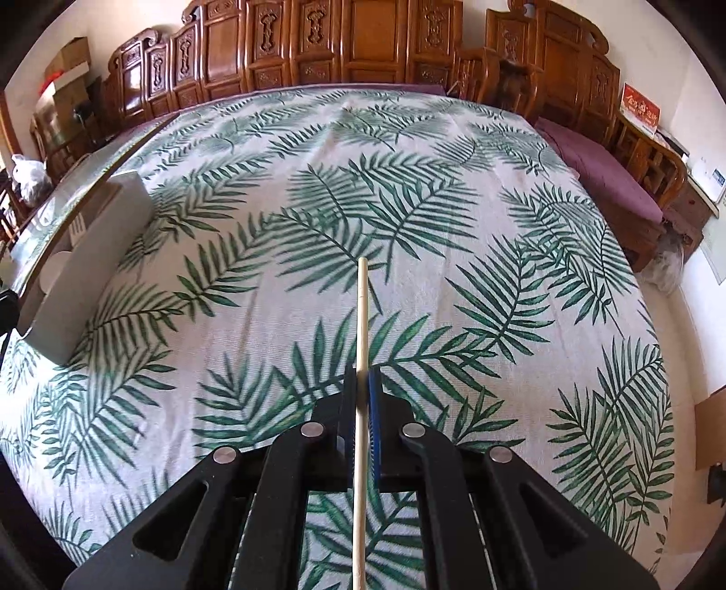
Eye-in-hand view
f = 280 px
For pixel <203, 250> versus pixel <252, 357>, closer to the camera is pixel <252, 357>.
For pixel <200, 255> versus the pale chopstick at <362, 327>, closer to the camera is the pale chopstick at <362, 327>.
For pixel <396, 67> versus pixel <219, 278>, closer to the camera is pixel <219, 278>.
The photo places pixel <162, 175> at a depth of 11.3 in.
